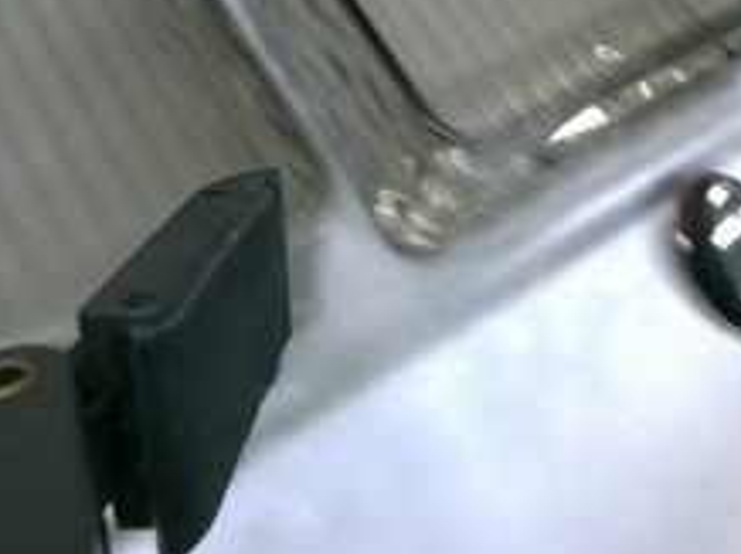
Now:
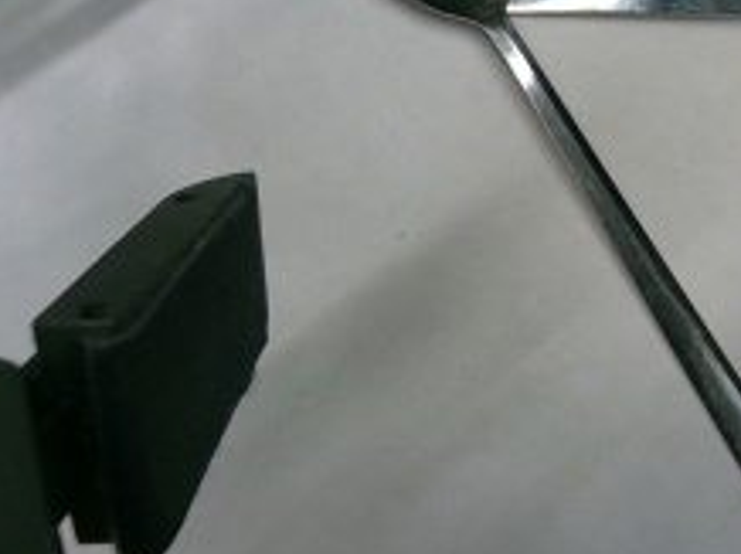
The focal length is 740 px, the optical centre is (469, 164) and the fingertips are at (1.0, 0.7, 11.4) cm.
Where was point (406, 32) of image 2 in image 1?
[709, 335]
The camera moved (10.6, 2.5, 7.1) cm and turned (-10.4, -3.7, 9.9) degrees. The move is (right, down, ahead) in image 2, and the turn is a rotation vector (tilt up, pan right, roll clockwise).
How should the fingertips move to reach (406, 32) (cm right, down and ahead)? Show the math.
Match in image 1: (709, 335)
Lens distortion: small
Corrected for the turn = (709, 335) rotated by (10.4, 3.7, -9.9) degrees = (772, 153)
Shift in x = 772 - 406 = 366 px
Pixels from centre = 772 - 469 = 303 px
Depth = (focal length * move right - pixels from centre * move ahead) / shift = (740 * 10.6 - 303 * 7.1) / 366 = (7844 - 2151.3) / 366 = 5692.7 / 366 = 15.6 cm
Right of the camera = (x - centre x) * depth / focal length = (406 - 469) * 15.6 / 740 = -1.3 cm
Down from the camera = (y - centre y) * depth / focal length = (32 - 164) * 15.6 / 740 = -2.8 cm
From the fingertips = (right, down, depth) - fingertips = (-1.3, -2.8, 15.6) - (1.0, 0.7, 11.4) = (-2.3, -3.5, 4.2) cm
Between the fingers? no
